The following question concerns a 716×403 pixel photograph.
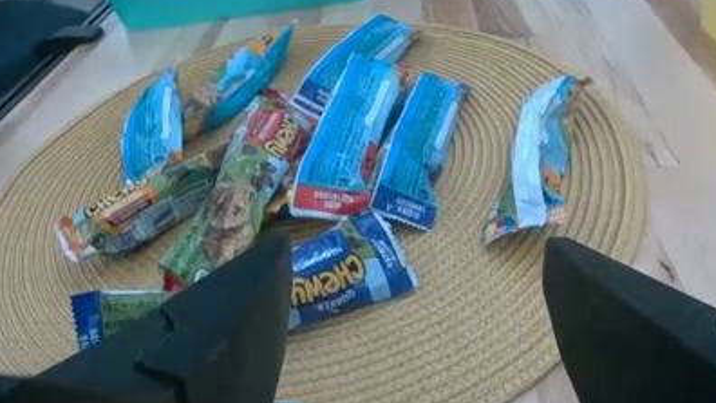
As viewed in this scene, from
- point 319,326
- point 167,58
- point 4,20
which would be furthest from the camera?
point 4,20

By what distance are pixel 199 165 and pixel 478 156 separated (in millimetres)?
148

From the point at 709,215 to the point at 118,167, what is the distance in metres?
0.327

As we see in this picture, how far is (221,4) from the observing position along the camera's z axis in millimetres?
537

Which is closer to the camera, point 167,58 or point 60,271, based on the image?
point 60,271

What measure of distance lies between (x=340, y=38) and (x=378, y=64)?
0.450 ft

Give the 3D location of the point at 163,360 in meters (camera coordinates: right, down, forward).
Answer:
(-0.020, 0.017, 0.063)

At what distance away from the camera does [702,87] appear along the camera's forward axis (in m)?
0.346

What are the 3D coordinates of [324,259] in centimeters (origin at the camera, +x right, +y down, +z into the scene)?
(-1.3, 2.3, 24.1)

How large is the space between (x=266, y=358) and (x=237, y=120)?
0.313 meters

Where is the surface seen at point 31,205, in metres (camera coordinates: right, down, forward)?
(-0.195, 0.002, 0.352)

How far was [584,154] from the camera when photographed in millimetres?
303

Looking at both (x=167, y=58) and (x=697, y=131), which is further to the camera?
(x=167, y=58)

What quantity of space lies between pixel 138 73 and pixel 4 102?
0.378 ft

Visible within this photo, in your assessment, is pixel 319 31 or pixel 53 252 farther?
pixel 319 31

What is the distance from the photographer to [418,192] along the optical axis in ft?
0.918

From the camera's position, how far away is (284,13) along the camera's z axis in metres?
0.539

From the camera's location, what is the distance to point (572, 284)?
96 millimetres

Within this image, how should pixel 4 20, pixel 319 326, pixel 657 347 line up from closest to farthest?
pixel 657 347 → pixel 319 326 → pixel 4 20

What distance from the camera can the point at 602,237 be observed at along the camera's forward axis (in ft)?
0.849

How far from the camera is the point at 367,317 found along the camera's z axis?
24.4 cm

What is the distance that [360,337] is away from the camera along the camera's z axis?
0.237m

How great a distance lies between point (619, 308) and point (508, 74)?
31.9 cm
